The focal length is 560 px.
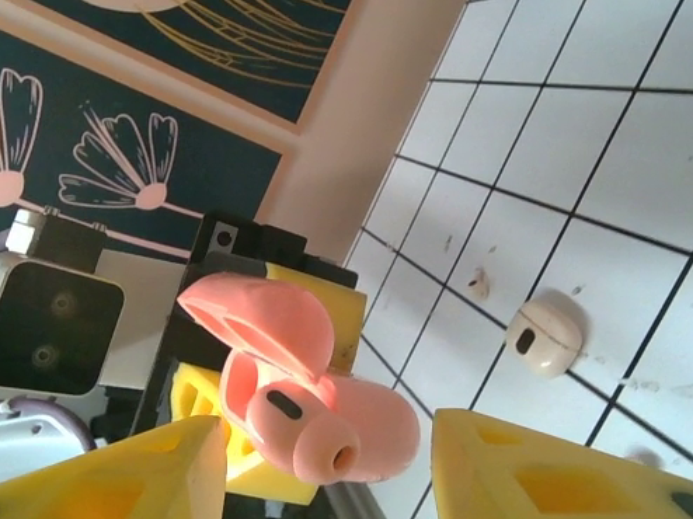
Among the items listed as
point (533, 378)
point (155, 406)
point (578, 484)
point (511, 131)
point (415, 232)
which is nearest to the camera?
point (578, 484)

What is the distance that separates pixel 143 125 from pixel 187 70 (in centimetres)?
8.5

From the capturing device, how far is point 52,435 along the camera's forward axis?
1.031ft

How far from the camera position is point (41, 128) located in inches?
24.18

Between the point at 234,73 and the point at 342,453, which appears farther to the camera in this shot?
the point at 234,73

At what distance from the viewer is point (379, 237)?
2.169ft

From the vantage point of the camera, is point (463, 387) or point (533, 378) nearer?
point (533, 378)

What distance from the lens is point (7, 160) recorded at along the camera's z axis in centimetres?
61.2

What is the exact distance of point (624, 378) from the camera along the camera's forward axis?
1.145 feet

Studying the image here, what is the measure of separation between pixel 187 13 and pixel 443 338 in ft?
1.546

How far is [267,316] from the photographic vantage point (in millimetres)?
115

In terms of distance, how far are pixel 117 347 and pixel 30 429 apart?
0.539 ft

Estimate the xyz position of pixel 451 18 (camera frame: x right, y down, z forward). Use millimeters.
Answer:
(129, -299, 681)

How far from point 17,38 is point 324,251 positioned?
45.5 cm

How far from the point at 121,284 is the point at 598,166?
354mm

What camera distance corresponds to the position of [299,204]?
0.751 metres

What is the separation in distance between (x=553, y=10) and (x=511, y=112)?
0.337 feet

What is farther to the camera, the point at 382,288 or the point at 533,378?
the point at 382,288

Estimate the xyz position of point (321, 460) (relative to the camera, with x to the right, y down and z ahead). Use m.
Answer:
(-0.005, 0.038, 0.107)

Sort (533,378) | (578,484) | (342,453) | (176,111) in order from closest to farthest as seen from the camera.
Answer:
(578,484), (342,453), (533,378), (176,111)

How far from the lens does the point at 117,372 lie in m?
0.205

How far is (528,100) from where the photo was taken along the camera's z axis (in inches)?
20.06

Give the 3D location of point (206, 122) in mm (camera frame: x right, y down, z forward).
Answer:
(-175, -171, 678)
